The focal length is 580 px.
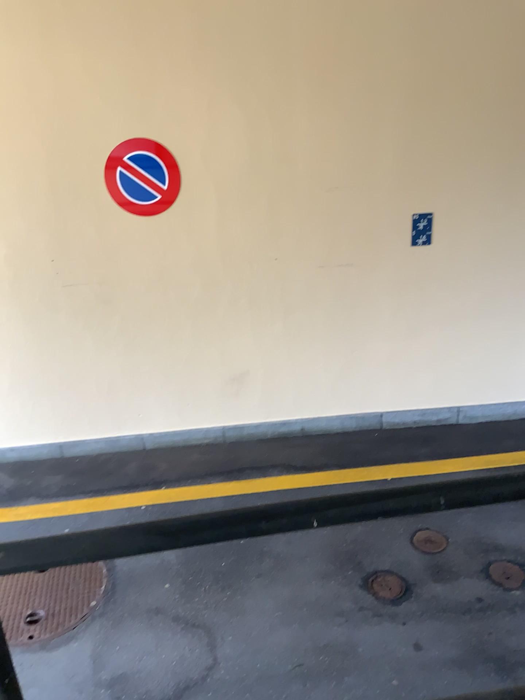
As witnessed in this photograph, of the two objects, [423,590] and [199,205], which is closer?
[423,590]

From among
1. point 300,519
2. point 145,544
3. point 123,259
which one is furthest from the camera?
point 123,259

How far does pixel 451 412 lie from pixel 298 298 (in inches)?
60.3

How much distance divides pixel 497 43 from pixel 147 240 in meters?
2.62

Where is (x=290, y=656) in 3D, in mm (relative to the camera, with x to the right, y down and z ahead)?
(132, 1455, 2701)

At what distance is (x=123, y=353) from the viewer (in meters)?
4.31

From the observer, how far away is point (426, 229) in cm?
412

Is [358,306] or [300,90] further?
[358,306]

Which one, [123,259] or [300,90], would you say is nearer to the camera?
[300,90]

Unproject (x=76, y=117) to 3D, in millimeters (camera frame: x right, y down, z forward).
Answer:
(-1178, -1433, 3715)

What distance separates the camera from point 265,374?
14.6 feet

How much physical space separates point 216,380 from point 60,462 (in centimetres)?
131

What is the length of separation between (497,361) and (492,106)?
1.85 metres

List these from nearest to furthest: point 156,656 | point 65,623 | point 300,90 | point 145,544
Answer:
point 145,544
point 156,656
point 65,623
point 300,90

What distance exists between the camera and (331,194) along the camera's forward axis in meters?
4.00

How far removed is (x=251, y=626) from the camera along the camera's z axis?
2889 mm

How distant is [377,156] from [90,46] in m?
1.95

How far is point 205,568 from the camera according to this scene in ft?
10.8

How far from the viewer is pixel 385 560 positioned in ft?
10.7

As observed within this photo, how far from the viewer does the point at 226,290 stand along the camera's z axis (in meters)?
4.20

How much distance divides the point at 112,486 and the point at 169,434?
1.92ft

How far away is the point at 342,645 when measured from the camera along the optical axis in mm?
2746

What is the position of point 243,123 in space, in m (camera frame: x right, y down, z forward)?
(-0.12, -1.43, 3.79)
